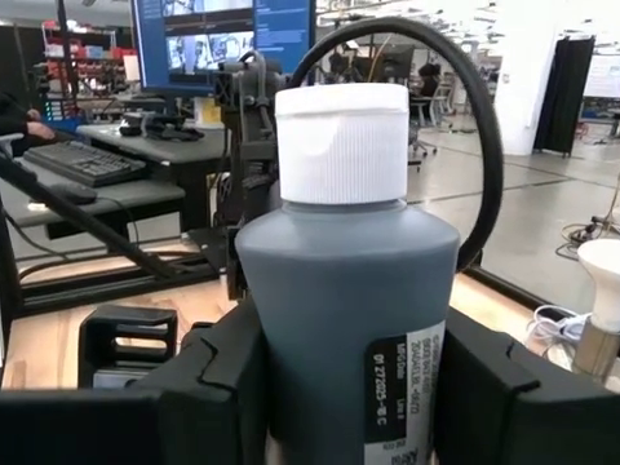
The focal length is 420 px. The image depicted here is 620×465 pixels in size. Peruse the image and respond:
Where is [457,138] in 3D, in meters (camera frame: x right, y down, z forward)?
(2.336, -1.480, 6.654)

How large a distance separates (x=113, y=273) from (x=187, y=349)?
70.4 centimetres

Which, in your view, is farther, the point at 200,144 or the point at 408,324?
the point at 200,144

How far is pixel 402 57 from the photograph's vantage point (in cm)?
489.2

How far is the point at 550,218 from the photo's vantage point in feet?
12.692

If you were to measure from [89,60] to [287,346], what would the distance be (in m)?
5.137

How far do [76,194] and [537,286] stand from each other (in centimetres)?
265.8

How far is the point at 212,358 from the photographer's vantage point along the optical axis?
0.067 metres

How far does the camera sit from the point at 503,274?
2786mm

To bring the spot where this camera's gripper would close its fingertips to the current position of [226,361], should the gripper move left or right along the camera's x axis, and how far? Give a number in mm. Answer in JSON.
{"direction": "left", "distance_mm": 22}

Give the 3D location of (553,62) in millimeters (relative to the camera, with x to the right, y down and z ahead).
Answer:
(3294, -2299, 5686)

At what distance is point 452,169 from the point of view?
5.406 meters

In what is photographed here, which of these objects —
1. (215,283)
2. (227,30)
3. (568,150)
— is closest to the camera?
(215,283)

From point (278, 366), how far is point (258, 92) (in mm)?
357

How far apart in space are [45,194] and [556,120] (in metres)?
6.697

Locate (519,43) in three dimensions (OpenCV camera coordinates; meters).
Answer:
(2.816, -2.540, 5.635)

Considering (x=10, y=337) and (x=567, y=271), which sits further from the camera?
(x=567, y=271)

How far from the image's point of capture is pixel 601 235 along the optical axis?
339.3cm

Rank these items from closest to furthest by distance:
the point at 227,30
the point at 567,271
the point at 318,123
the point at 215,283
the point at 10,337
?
the point at 318,123, the point at 10,337, the point at 215,283, the point at 227,30, the point at 567,271

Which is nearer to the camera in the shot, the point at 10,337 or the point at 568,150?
the point at 10,337

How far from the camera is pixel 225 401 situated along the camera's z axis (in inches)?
2.30

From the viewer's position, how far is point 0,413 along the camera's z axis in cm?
3.4

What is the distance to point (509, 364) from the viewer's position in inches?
2.67

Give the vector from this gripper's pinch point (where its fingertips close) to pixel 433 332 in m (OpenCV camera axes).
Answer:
(0.014, 0.000, -0.030)

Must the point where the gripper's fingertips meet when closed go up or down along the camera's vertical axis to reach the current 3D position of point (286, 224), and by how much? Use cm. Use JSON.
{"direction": "up", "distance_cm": 2.1}

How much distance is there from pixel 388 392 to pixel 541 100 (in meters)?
6.769

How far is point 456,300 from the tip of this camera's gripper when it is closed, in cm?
64.3
